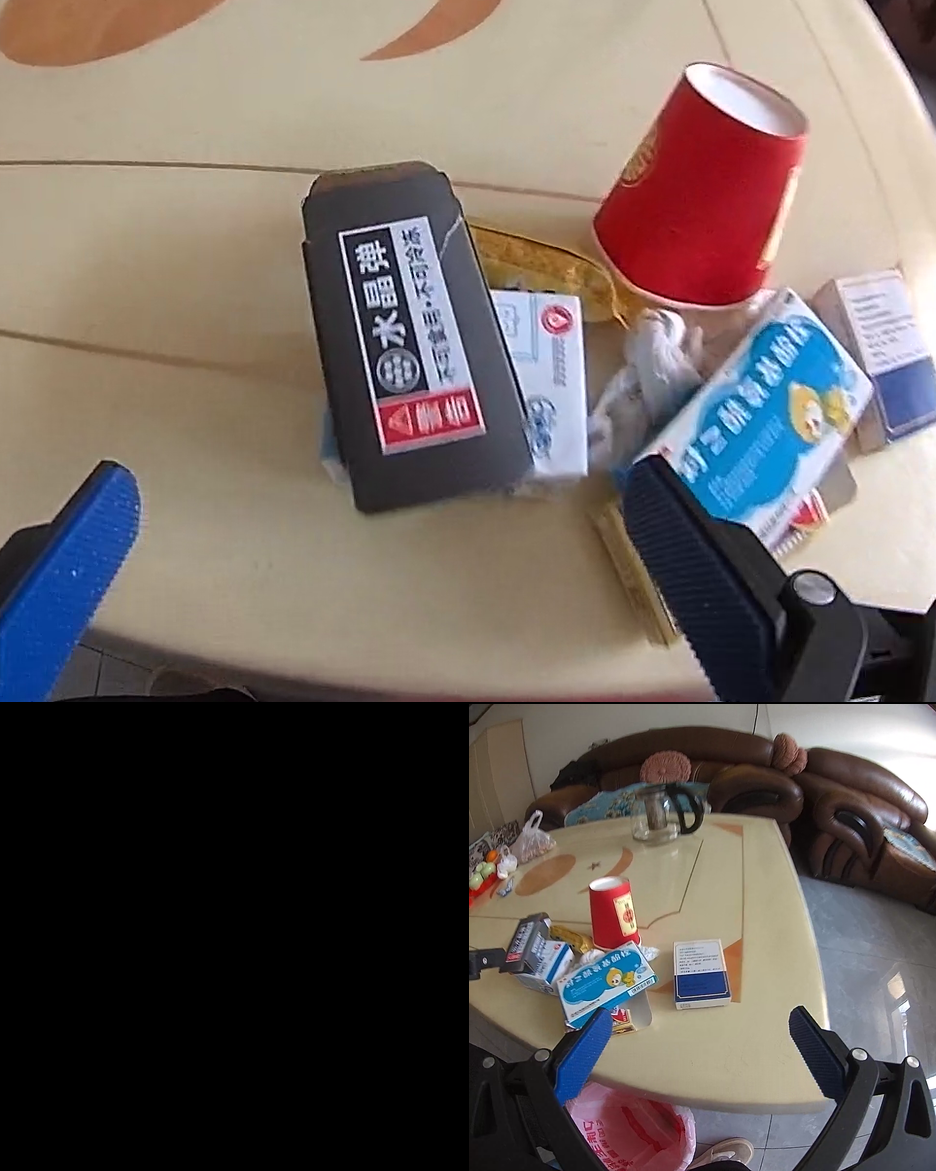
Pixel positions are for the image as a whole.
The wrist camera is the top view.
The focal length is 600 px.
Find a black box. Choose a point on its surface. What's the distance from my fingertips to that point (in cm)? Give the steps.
Where the fingertips would meet: at (383, 456), depth ≈ 13.1 cm
Black box: at (414, 346), depth ≈ 16.4 cm
Ahead = object depth − fingertip depth = 16.4 − 13.1 = 3.3 cm
Right of the fingertips ≈ 0.9 cm
Down from the fingertips ≈ -2.2 cm
Straight-line distance = √(ahead² + right² + down²) = √(3.3² + 0.9² + (-2.2)²) = 4.1 cm
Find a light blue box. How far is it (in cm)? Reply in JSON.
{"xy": [764, 414], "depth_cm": 18.0}
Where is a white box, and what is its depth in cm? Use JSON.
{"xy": [545, 380], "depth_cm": 18.7}
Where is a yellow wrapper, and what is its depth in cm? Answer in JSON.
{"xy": [541, 268], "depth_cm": 22.4}
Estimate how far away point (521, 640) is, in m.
0.19
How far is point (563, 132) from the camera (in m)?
0.29
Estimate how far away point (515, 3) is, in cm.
33.5
